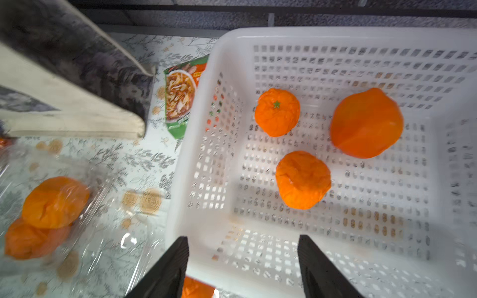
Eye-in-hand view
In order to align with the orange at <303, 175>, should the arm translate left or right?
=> right
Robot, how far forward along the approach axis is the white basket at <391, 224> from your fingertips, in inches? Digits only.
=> 3.8
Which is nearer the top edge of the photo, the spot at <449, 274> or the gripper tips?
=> the gripper tips
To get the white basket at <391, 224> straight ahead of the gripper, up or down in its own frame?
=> down
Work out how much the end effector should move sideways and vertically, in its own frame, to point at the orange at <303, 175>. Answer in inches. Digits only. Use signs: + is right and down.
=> [2.9, 1.0]
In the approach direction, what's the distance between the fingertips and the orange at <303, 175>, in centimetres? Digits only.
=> 10.1
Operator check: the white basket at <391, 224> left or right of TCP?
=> right
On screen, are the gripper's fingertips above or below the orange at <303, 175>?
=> below
